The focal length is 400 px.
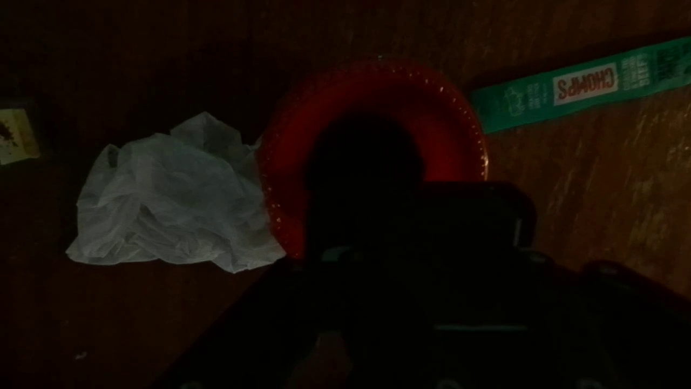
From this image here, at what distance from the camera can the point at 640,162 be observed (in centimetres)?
31.4

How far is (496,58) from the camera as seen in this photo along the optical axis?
0.281 m

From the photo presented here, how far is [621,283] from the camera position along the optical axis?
0.371 feet

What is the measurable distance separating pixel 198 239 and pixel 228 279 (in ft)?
0.148

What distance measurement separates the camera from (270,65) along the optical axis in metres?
0.272

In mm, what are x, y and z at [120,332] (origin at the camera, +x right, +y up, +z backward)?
(-185, -110, -320)

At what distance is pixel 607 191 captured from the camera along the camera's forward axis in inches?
12.57

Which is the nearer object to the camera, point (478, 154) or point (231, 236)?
point (478, 154)

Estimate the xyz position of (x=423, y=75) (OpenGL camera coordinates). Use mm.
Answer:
(39, 63, -208)

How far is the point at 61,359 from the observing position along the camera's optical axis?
322 mm

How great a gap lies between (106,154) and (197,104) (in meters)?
0.070

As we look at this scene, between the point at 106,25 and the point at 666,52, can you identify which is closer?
the point at 106,25

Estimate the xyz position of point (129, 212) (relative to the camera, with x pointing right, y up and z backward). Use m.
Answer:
(-0.156, -0.011, -0.281)

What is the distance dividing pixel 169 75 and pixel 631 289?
0.910 ft

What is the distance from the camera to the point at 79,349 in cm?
32.1

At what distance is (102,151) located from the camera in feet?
0.892

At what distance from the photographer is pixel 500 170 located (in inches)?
12.06

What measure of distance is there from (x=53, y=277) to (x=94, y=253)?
0.150ft

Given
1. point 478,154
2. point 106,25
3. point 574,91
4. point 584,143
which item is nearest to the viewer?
point 478,154

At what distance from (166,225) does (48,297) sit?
0.118 meters

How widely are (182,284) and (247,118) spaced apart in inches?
5.64

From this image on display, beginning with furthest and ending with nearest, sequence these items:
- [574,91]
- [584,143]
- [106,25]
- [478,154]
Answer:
[584,143], [574,91], [106,25], [478,154]
